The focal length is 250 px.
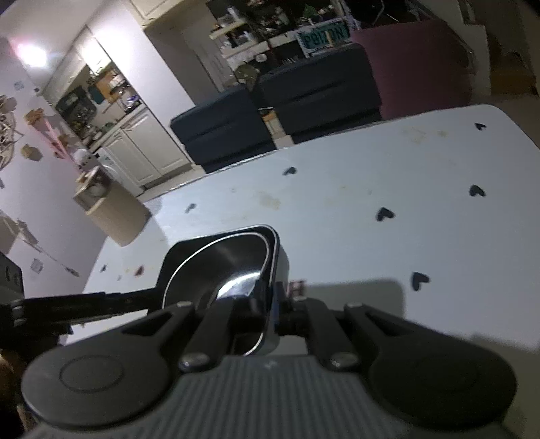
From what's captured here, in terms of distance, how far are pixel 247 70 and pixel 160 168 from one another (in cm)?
156.9

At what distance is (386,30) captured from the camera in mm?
1134

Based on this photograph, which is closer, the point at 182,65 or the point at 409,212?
the point at 409,212

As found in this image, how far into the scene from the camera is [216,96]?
2.787 ft

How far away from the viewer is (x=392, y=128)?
45.8cm

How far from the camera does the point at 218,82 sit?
2190 millimetres

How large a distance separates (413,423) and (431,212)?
353mm

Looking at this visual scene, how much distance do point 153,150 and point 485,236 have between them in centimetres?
290.5

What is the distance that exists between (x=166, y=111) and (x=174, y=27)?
0.90m

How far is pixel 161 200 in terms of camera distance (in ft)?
2.36

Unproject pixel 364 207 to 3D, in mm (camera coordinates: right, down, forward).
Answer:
(144, -38, 375)

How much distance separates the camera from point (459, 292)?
23.3 centimetres

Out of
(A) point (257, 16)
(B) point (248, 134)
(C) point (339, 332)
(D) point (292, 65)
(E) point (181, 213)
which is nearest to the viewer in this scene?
(C) point (339, 332)

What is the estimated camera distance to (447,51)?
1129 millimetres

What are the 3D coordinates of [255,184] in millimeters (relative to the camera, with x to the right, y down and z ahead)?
(-36, -102, 539)

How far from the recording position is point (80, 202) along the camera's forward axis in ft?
1.76

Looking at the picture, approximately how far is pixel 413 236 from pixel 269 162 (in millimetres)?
370

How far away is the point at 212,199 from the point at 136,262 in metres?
0.26

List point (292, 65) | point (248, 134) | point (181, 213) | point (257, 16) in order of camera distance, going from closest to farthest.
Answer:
point (181, 213) < point (292, 65) < point (248, 134) < point (257, 16)

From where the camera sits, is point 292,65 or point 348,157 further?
point 292,65

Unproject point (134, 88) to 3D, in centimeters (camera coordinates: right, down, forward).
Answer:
(-130.7, -134.4, 182.3)

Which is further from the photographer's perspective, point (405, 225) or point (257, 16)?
point (257, 16)

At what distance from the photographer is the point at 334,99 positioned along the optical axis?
783 mm
